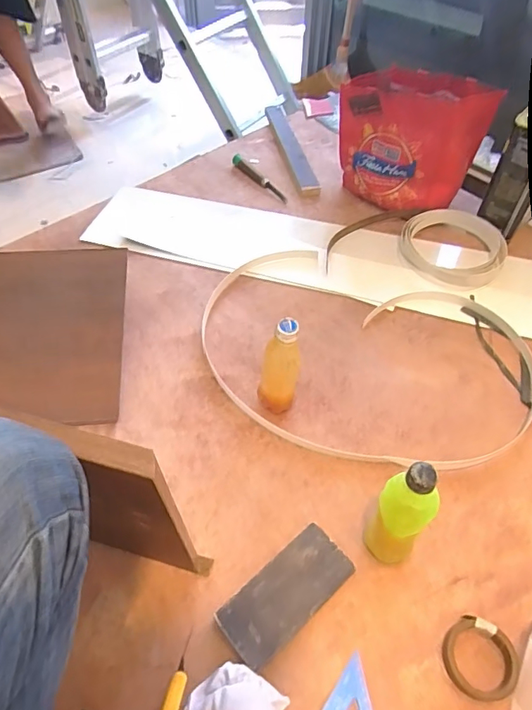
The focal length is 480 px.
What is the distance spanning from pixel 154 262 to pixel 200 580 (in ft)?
2.028

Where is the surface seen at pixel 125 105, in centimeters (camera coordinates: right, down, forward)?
(-58.3, -103.1, 198.2)

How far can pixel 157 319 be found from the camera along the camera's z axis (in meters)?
0.900

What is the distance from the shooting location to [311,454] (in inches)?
28.68

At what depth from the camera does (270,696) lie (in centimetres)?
53.3

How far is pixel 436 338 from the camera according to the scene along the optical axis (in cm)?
86.2

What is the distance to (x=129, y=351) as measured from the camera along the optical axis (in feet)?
2.769

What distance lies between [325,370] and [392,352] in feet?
0.411

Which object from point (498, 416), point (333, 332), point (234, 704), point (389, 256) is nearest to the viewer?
point (234, 704)

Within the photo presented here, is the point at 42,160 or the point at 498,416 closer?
the point at 498,416

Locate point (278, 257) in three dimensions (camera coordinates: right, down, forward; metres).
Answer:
(0.026, -0.198, 0.967)

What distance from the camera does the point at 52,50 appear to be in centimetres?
227.6

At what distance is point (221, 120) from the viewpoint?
1.485 m

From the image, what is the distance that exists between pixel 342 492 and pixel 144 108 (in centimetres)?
195.2

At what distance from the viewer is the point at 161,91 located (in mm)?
2040

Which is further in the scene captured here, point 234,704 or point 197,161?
point 197,161

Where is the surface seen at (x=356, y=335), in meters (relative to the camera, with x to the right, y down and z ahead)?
(0.165, -0.035, 0.871)

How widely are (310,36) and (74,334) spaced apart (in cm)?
196.5

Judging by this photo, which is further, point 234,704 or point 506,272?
point 506,272

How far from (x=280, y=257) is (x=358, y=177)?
0.281 meters

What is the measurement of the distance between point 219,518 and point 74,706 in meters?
0.262

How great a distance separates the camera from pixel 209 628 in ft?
1.907

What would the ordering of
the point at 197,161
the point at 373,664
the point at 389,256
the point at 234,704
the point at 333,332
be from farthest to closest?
the point at 197,161 → the point at 389,256 → the point at 333,332 → the point at 373,664 → the point at 234,704
